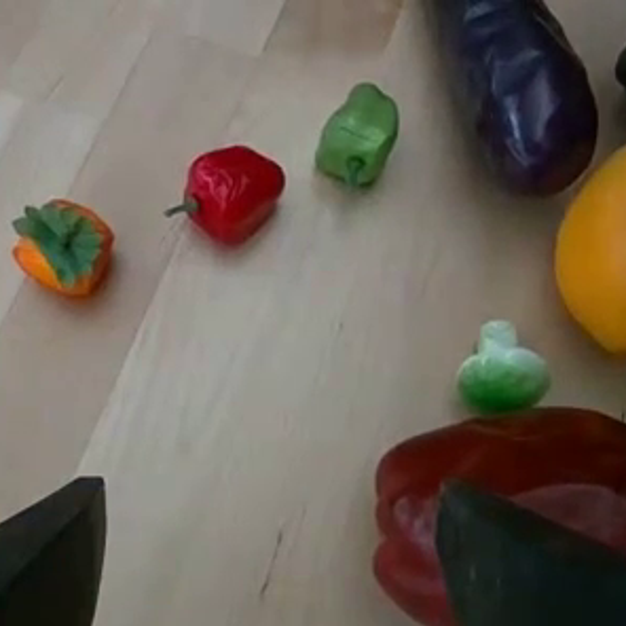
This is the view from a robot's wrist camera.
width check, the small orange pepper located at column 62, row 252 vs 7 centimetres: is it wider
nope
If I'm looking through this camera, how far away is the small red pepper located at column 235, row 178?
24.2 centimetres
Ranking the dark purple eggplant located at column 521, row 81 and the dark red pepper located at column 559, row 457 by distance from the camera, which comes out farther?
the dark purple eggplant
